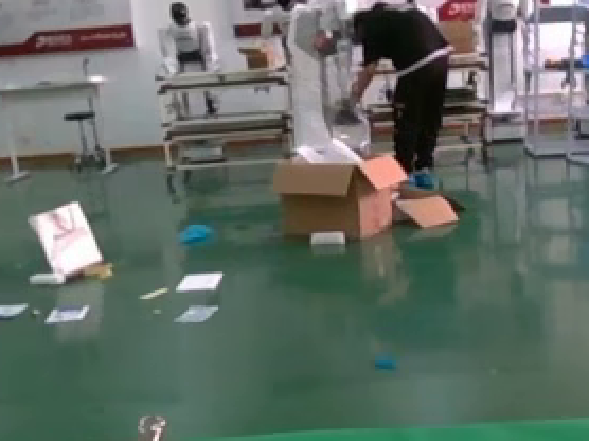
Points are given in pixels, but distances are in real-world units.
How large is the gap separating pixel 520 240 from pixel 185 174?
339.0 cm

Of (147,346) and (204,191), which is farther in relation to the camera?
(204,191)

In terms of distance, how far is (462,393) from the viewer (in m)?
2.695

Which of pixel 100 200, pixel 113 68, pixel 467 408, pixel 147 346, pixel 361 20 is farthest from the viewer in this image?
pixel 113 68

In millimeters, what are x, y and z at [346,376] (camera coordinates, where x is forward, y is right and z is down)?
(2927, 187, 556)

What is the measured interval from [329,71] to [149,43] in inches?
57.15

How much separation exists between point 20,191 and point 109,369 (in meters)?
3.775

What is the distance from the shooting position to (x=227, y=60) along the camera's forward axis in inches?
262.02

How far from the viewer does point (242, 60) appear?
665.6 centimetres

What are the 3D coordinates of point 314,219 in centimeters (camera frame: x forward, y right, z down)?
(460.4, 11.6, 0.0)

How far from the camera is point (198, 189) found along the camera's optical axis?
253.73 inches

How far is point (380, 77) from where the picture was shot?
6263 millimetres

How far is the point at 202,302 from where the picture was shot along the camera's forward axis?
153.83 inches

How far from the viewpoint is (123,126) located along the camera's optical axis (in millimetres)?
6792

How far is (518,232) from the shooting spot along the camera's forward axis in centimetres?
462.2

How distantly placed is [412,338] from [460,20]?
3.786 metres

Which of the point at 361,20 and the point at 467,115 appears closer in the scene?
the point at 361,20

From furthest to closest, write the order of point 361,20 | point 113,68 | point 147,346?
point 113,68 → point 361,20 → point 147,346

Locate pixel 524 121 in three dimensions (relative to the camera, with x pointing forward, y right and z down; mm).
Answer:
(6804, 1889, -803)

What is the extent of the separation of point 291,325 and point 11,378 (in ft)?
3.645

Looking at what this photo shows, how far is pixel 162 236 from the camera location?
5137mm

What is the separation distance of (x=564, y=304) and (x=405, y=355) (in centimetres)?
83.1
